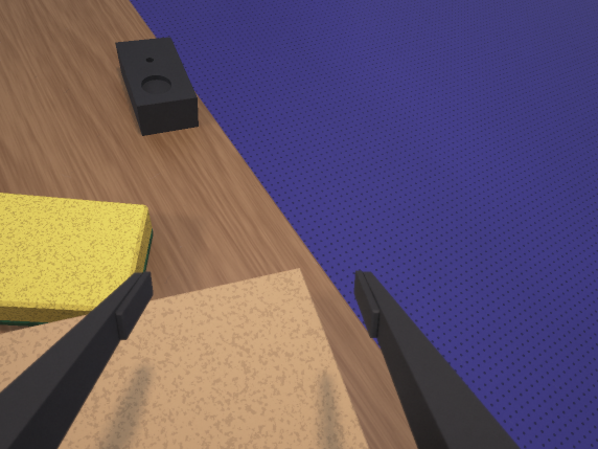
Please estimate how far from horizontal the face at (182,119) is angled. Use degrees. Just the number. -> 90
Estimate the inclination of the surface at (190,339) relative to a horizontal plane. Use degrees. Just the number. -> 0
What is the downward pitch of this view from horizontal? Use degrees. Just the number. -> 53
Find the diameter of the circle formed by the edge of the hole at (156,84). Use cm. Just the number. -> 2.1
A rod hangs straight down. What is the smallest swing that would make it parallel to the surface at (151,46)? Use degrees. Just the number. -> 90
